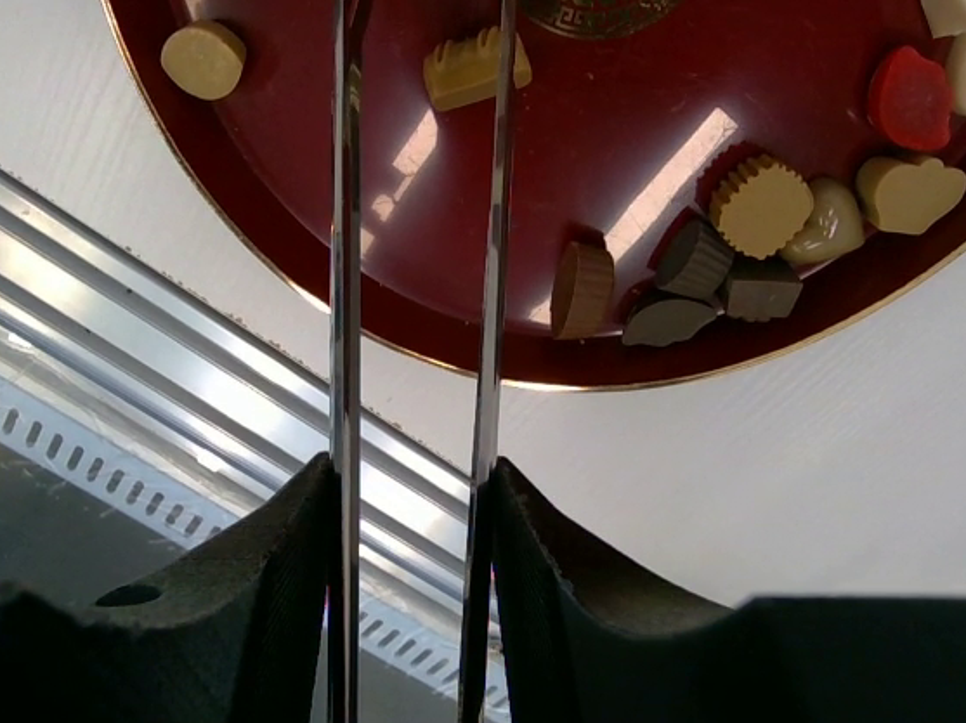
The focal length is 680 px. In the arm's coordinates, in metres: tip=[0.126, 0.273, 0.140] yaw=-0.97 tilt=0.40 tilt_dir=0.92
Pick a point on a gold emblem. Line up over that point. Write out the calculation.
Gold emblem: pixel (573, 2)
Going straight down, the gripper lands at: (460, 277)
Gap right in the image ~ 0.033 m
Gap up in the image ~ 0.092 m
Image right, in the arm's axes = (cos(yaw), sin(yaw)) = (cos(-0.97), sin(-0.97)) = (0.565, -0.825)
Image up, in the arm's axes = (-sin(yaw), cos(yaw)) = (0.825, 0.565)
Move = gap right * image right + gap up * image up = 0.033 * (0.565, -0.825) + 0.092 * (0.825, 0.565) = (0.095, 0.025) m
Target = tip + move = (0.126, 0.273) + (0.095, 0.025) = (0.221, 0.298) m
Distance to move = sqrt(0.095**2 + 0.025**2) = 0.098 m
Lined up already (within 0.02 m)? 0.098 >= 0.02, so no
